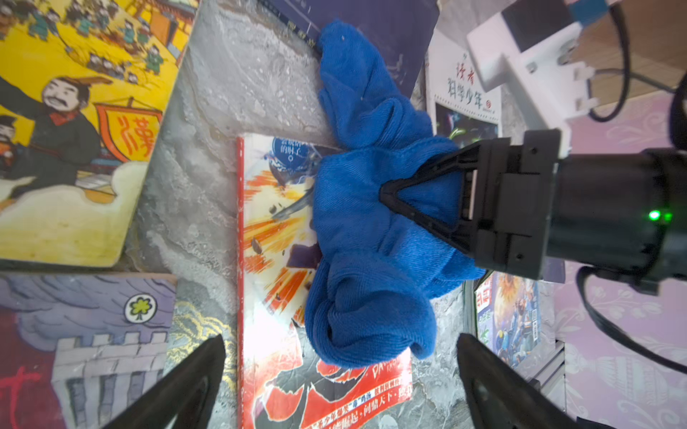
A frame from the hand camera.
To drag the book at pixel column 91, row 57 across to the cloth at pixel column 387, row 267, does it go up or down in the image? down
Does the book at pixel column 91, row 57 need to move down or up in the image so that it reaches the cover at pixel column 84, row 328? down
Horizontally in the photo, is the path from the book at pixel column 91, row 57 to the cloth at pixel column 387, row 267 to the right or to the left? right
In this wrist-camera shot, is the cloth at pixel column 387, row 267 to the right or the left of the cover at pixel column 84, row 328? right
